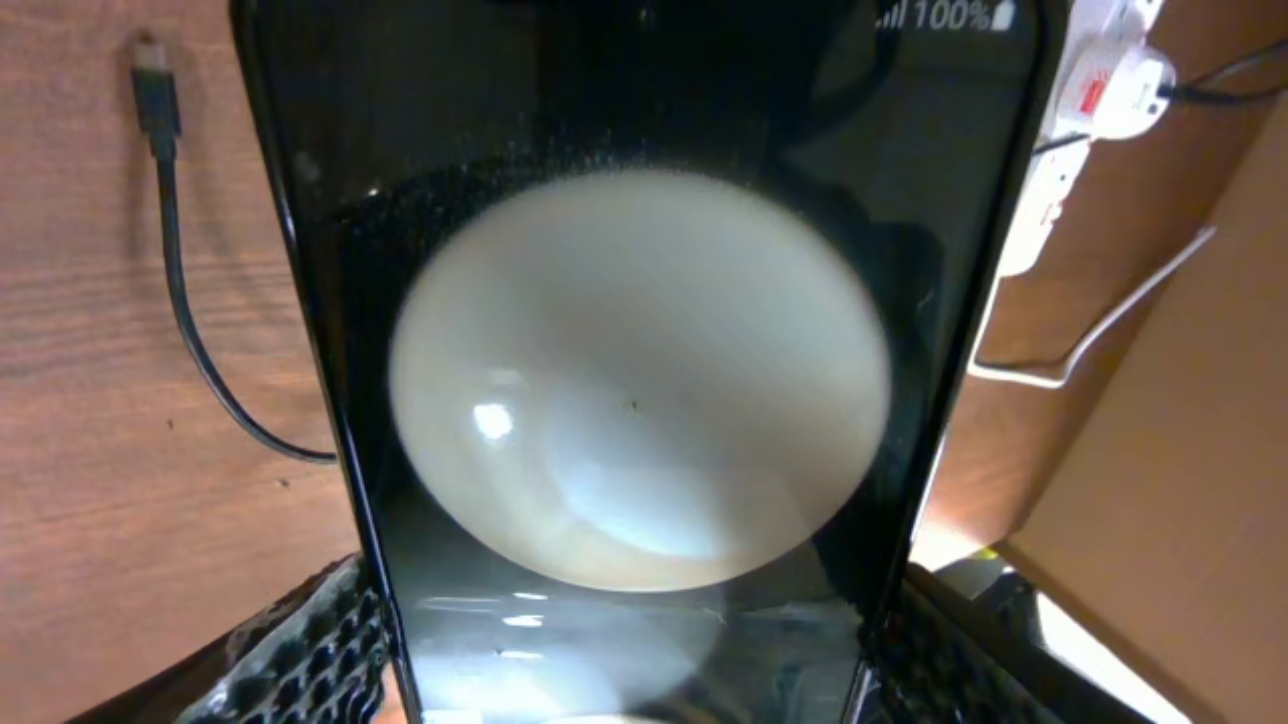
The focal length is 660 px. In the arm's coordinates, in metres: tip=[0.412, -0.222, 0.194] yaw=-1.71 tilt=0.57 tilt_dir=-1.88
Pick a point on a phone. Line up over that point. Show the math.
Phone: pixel (494, 131)
Spot straight below the gripper: (638, 593)
Gap right in the picture: about -0.011 m
Gap up in the picture: about 0.064 m
Picture right, in the arm's axes = (cos(yaw), sin(yaw)) = (cos(-1.71), sin(-1.71)) = (-0.139, -0.990)
Picture up, in the arm's axes = (-sin(yaw), cos(yaw)) = (0.990, -0.139)
Move = gap right * picture right + gap up * picture up = -0.011 * (-0.139, -0.990) + 0.064 * (0.990, -0.139) = (0.065, 0.002) m
Target = tip + move = (0.412, -0.222) + (0.065, 0.002) = (0.477, -0.220) m
Distance to move = sqrt(0.065^2 + 0.002^2) = 0.065 m
Lined up to begin with (within 0.02 m)? 0.065 >= 0.02, so no
